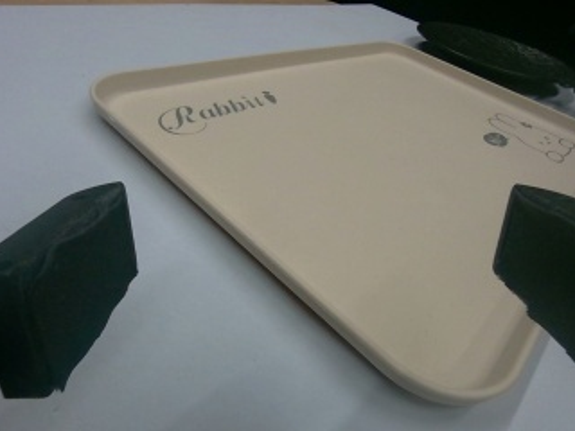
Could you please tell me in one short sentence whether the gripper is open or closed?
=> The gripper is open, with its two jaws far apart.
Compute the depth of the tray at x=356, y=196 in camera coordinates. Give it in cm. A rough figure will do.
=> 22 cm
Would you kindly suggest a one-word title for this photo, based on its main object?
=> Tray
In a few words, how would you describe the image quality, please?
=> Slightly soft and grainy, with dim lighting.
Of the spot at x=180, y=299 and the plate at x=491, y=54, which is a longer way from the camera?
=> the plate at x=491, y=54
